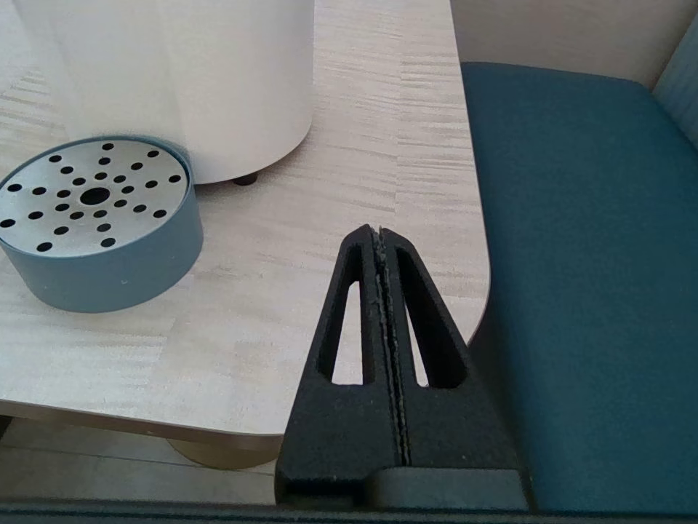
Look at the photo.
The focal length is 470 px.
### How far is pixel <558, 29> from where the picture was taken? No need to be exact.
127 cm

### What's the as-the-crow-flies distance from pixel <619, 308> to pixel <231, 432>? No need to be exact.
66 cm

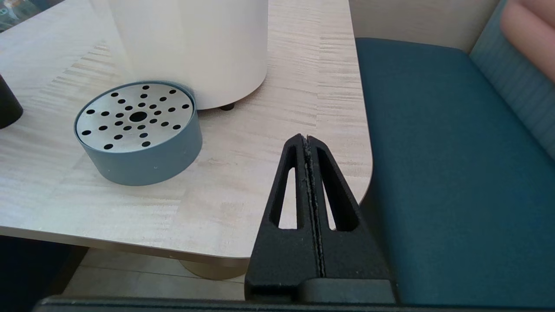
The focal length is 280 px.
### How far is pixel <27, 119> from where the picture was taken? No need to be exact.
36 cm

### What's the as-the-crow-flies distance from pixel <512, 24> to pixel <488, 244>? No need to be exact.
82 cm

